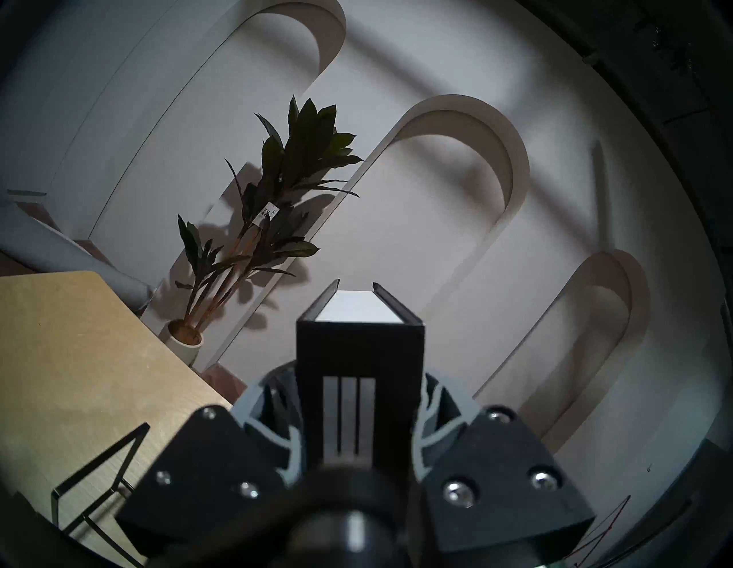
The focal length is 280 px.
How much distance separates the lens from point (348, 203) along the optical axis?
1.63m

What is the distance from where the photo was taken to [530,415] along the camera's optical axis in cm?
173.4

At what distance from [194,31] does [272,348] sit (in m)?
2.02

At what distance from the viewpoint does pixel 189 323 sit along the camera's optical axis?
1390mm

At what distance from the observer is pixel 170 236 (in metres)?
1.63

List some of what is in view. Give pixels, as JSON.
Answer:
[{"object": "book", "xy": [359, 349]}]

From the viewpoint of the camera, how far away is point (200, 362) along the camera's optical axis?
154.2 cm

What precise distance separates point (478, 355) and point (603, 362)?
42.67 inches

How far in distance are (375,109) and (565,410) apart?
2276 millimetres

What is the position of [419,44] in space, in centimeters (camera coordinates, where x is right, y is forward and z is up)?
(32.1, 134.2, 129.6)

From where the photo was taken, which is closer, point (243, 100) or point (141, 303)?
point (141, 303)

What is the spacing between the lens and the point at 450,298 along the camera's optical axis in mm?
1479

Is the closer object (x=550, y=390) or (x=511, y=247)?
(x=511, y=247)

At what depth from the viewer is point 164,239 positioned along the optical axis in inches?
64.28

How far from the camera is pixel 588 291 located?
1.66 m

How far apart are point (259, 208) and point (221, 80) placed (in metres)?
1.05

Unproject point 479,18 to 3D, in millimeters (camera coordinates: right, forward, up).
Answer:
(698, 1317, 1541)

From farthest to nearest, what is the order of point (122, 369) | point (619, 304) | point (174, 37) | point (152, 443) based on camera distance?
point (619, 304) > point (174, 37) > point (122, 369) > point (152, 443)
